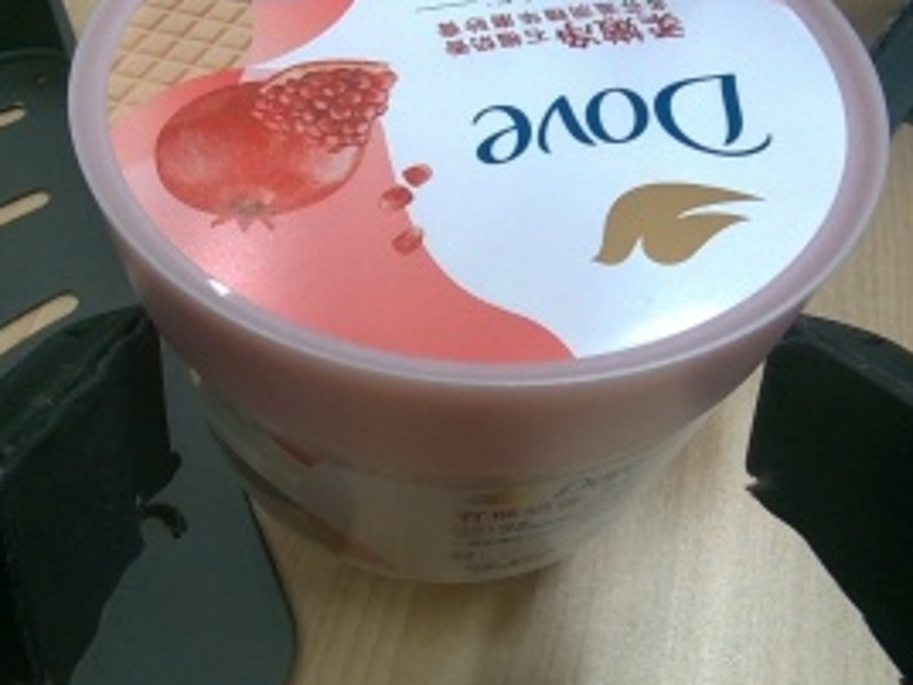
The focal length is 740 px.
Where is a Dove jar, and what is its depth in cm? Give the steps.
Position in the image: (485, 144)
Edge pixels: (120, 248), (849, 248)
Apparent span = 849 - 120 = 729 px
Actual span ≈ 6.7 cm
Distance from the camera = focal length × actual span / apparent span = 740 × 6.7 / 729 = 6.8 cm
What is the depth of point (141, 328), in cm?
8.7
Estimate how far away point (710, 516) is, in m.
0.156
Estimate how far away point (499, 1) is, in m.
0.084
